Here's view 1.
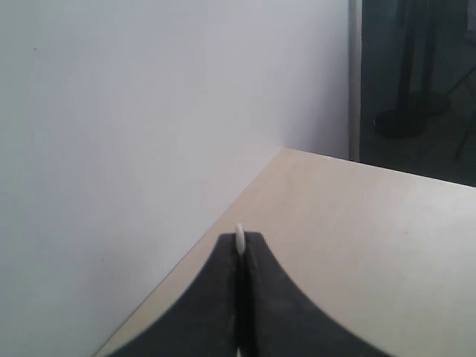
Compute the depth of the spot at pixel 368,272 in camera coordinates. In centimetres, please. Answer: 74.6 cm
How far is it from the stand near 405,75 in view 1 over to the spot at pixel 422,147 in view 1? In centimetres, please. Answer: 50.8 cm
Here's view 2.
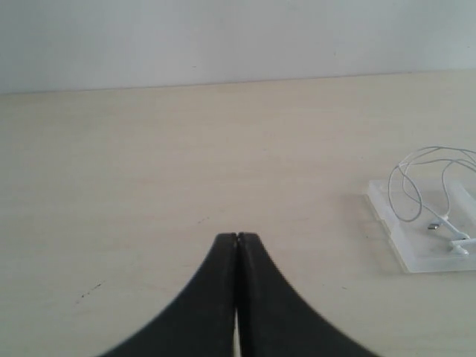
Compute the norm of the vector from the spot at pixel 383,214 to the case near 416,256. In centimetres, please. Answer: 5.6 cm
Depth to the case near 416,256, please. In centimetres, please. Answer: 32.9 cm
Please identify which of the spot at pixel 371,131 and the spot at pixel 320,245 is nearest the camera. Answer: the spot at pixel 320,245
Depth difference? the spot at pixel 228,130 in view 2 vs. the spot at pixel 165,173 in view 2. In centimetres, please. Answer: 8.2 cm
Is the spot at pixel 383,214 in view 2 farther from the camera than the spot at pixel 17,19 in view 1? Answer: no
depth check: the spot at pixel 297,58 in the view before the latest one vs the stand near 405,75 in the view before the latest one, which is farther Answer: the stand near 405,75 in the view before the latest one
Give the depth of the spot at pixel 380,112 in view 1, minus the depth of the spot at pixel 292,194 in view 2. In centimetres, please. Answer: 241.8 cm
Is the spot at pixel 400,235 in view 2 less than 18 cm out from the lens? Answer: no
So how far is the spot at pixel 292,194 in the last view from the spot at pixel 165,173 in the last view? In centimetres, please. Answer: 15.3 cm
